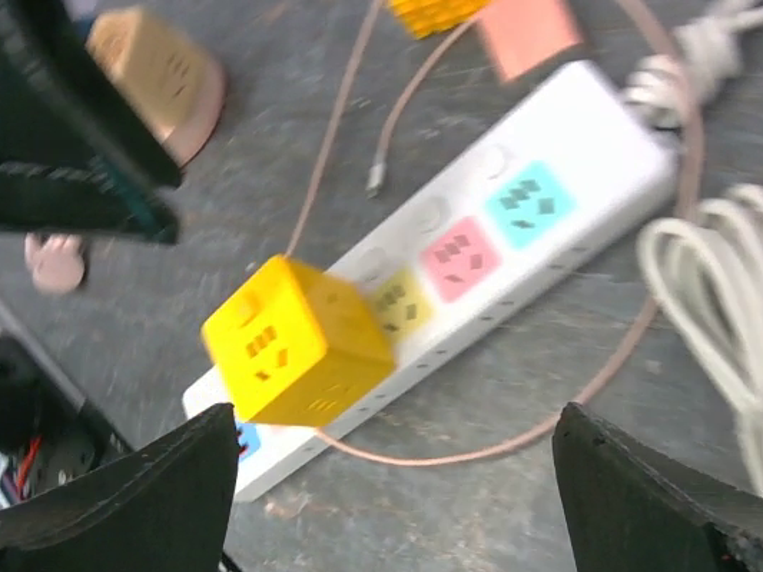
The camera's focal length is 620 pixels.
If the blue cube socket seen at (x=528, y=206) were slid straight toward the yellow cube socket seen at (x=297, y=343), would it move left or right across the image?
left
For a person standing opposite the camera and facing it, which side of the blue cube socket seen at (x=528, y=206) is the yellow cube socket seen at (x=297, y=343) on from their point of view, left or right?
right
